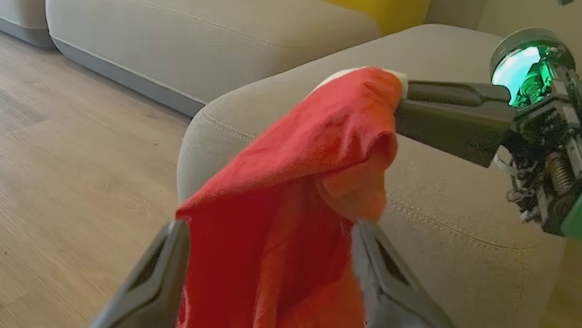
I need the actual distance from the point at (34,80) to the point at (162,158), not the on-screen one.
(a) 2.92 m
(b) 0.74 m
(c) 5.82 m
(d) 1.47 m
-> (b) 0.74 m
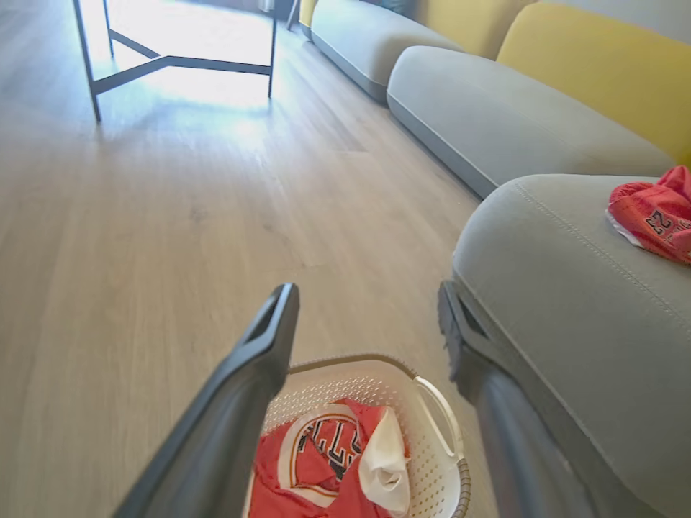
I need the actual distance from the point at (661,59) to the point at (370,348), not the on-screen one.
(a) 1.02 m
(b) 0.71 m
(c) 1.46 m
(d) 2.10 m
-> (c) 1.46 m
